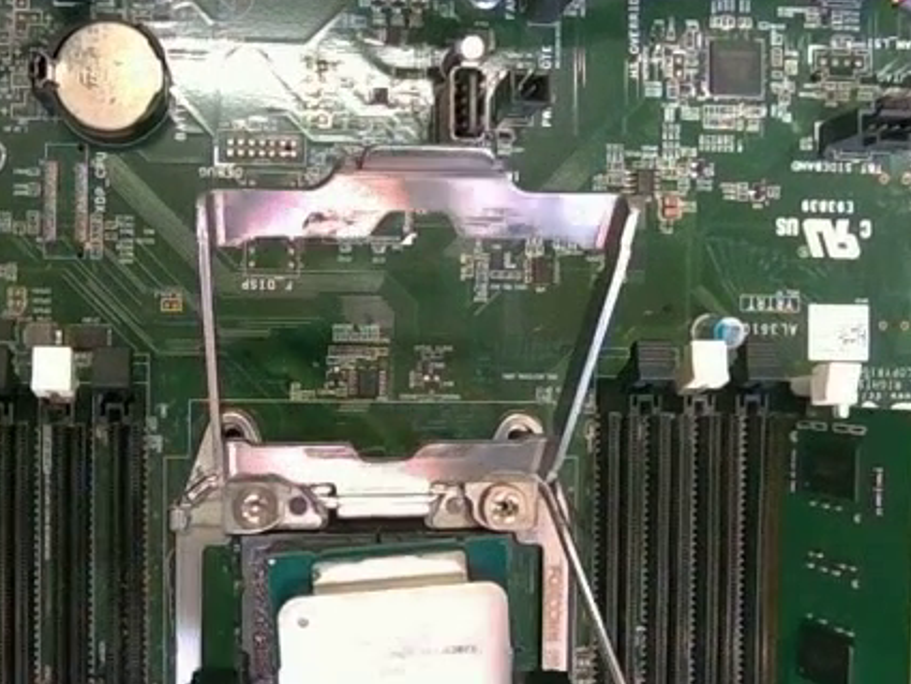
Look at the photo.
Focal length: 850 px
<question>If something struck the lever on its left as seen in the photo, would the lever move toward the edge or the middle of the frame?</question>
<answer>the edge</answer>
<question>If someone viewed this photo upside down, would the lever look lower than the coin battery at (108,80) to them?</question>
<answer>no</answer>
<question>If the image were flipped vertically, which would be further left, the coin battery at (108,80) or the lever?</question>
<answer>the coin battery</answer>
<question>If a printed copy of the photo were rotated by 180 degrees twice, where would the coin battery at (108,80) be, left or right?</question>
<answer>left</answer>
